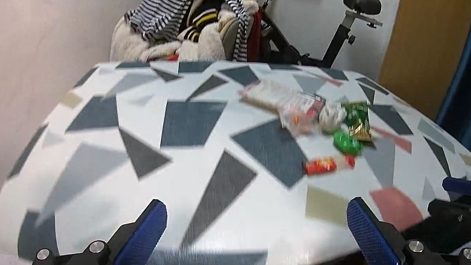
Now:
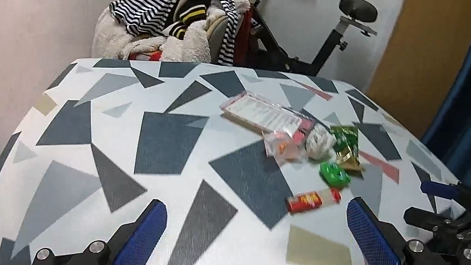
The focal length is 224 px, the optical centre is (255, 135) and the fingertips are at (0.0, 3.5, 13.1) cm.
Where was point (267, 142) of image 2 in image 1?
[282, 116]
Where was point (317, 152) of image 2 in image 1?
[329, 124]
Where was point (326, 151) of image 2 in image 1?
[338, 123]
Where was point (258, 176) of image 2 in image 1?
[276, 146]
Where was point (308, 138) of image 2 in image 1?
[320, 113]
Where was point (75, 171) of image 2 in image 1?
[103, 150]
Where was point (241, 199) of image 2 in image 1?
[261, 164]
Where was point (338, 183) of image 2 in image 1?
[351, 151]
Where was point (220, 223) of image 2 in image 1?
[242, 184]
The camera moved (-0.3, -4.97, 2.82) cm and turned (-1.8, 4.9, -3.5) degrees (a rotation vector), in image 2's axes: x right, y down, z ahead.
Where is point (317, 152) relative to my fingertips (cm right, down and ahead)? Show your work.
Same point in image 1: (329, 124)
Lens distortion: small
Without the rotation = (329, 124) rotated by (1.8, -4.9, 3.5) degrees = (309, 121)
Disparity in y = 121 - 152 = -31 px
Pixels from centre = 121 - 135 = -14 px
Depth = (focal length * move down - pixels from centre * move ahead) / disparity = (224 * (-4.97) - (-14) * 2.82) / (-31) = (-1113.28 - (-39.48)) / (-31) = -1073.8 / (-31) = 34.6 cm
Right of the camera ~ 10.0 cm
Down from the camera ~ 2.7 cm
From the fingertips = (right, down, depth) - fingertips = (10.0, 2.7, 34.6) - (0.0, 3.5, 13.1) = (10.0, -0.8, 21.5) cm
Between the fingers? no
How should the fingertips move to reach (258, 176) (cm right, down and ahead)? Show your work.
Same point in image 1: (276, 146)
Lens distortion: small
Without the rotation = (276, 146) rotated by (1.8, -4.9, 3.5) degrees = (256, 140)
Disparity in y = 140 - 176 = -36 px
Pixels from centre = 140 - 135 = 5 px
Depth = (focal length * move down - pixels from centre * move ahead) / disparity = (224 * (-4.97) - 5 * 2.82) / (-36) = (-1113.28 - 14.1) / (-36) = -1127.38 / (-36) = 31.3 cm
Right of the camera = (x - centre x) * depth / focal length = (258 - 255) * 31.3 / 224 = 0.4 cm
Down from the camera = (y - centre y) * depth / focal length = (176 - 135) * 31.3 / 224 = 5.7 cm
From the fingertips = (right, down, depth) - fingertips = (0.4, 5.7, 31.3) - (0.0, 3.5, 13.1) = (0.4, 2.2, 18.2) cm
Between the fingers? no
